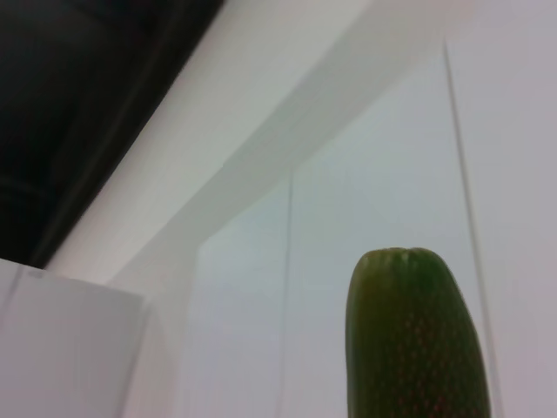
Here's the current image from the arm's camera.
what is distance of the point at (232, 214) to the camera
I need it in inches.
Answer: 42.3 in.
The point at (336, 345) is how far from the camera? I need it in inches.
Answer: Approximately 26.6 in.
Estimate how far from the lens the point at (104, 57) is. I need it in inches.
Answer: Roughly 94.1 in.
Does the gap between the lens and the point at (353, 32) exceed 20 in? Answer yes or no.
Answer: yes
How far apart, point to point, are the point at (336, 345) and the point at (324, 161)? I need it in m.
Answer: Looks like 0.288 m.
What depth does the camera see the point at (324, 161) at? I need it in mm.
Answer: I'd estimate 820 mm.
